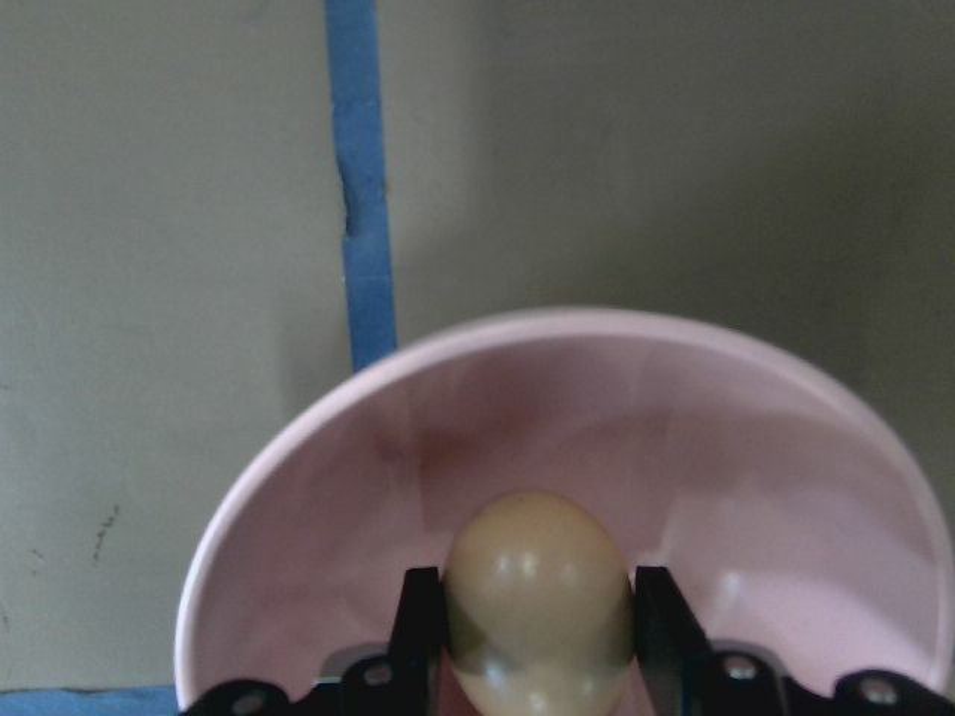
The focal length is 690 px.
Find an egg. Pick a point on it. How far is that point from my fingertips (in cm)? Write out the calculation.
Where the fingertips would meet: at (534, 608), depth ≈ 16.0 cm
Egg: at (537, 589), depth ≈ 13.8 cm
Ahead = object depth − fingertip depth = 13.8 − 16.0 = -2.2 cm
Right of the fingertips ≈ -0.1 cm
Down from the fingertips ≈ -1.2 cm
Straight-line distance = √(ahead² + right² + down²) = √((-2.2)² + (-0.1)² + (-1.2)²) = 2.5 cm
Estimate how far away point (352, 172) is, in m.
0.145
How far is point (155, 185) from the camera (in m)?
0.145
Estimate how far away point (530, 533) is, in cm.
14.3
